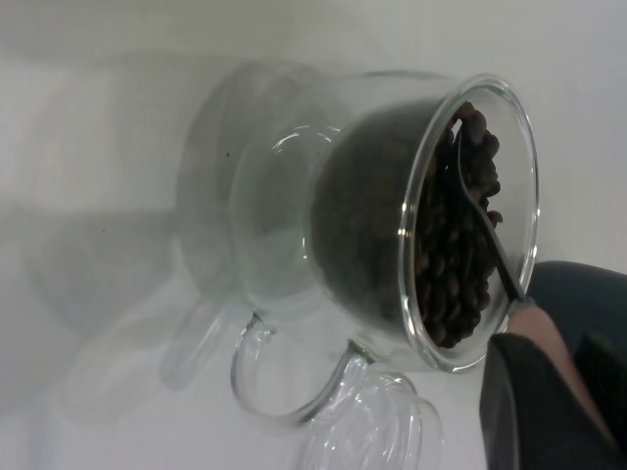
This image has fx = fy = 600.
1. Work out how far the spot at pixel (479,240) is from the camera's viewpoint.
7.0 inches
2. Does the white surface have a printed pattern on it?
No, it is plain, with only soft shadows and a few tiny dark specks.
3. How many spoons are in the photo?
There is one spoon.
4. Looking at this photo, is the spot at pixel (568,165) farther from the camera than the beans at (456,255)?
Yes
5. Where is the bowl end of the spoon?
In the glass cup, among the beans
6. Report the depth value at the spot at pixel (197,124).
7.7 inches
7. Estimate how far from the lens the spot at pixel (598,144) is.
20.1 inches
